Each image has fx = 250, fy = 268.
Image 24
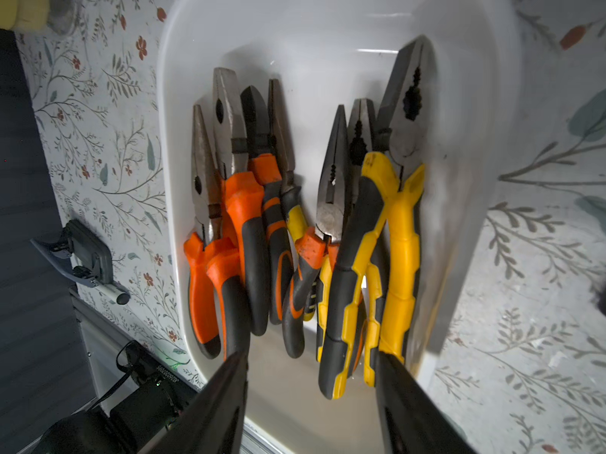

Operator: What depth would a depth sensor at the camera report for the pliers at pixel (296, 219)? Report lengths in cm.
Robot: 18.2
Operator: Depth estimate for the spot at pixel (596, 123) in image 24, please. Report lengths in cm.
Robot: 10.2
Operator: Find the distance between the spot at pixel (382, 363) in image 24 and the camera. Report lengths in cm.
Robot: 9.2
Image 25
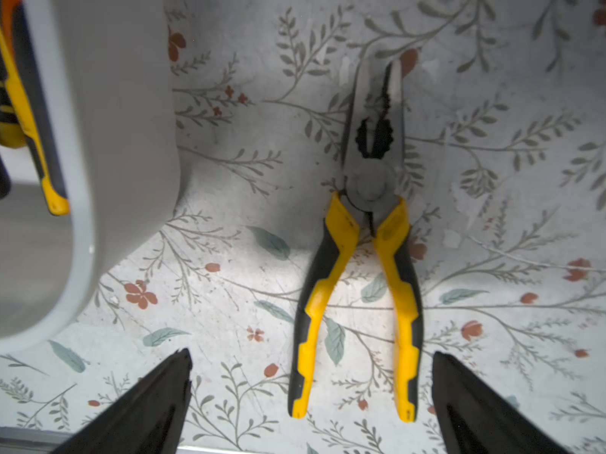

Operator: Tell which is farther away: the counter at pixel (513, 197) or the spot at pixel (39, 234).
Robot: spot at pixel (39, 234)
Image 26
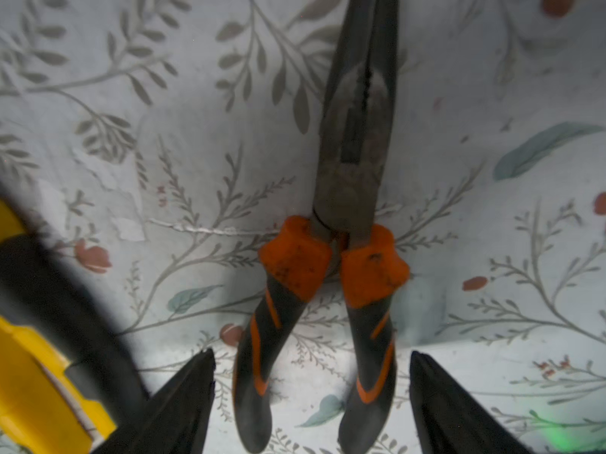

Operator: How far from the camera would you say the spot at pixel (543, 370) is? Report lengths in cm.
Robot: 10.8
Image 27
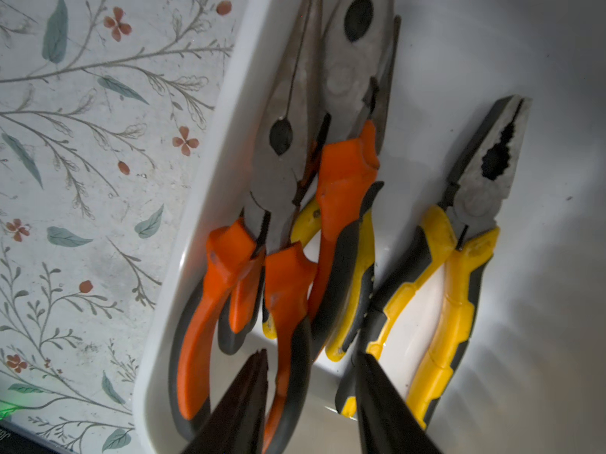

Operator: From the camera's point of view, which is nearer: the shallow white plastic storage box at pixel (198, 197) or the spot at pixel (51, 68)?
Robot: shallow white plastic storage box at pixel (198, 197)
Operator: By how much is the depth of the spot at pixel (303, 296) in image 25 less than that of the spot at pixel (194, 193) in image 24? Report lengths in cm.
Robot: 4.0
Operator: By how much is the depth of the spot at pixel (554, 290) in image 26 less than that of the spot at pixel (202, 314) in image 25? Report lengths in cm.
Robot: 6.0
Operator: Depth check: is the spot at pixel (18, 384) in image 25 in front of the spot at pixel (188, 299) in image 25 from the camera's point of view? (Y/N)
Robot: N
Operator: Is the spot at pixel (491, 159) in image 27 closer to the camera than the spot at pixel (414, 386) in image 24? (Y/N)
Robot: N
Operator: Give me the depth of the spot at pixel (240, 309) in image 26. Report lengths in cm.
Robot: 10.1
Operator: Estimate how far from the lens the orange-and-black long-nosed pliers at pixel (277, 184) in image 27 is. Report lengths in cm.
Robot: 8.3
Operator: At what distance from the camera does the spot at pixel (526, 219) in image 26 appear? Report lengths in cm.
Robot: 8.2
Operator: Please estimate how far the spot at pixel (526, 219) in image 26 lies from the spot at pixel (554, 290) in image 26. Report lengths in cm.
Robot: 3.3
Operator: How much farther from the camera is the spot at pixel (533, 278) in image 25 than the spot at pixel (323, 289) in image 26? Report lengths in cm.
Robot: 3.0
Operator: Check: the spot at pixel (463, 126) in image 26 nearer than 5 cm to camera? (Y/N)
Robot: N
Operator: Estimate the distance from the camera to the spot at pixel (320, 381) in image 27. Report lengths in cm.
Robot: 16.7
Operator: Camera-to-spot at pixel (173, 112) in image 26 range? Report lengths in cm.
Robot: 7.4
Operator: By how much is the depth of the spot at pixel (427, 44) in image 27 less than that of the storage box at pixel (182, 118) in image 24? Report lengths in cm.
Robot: 4.0
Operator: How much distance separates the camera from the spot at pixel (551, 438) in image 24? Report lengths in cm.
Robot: 14.3
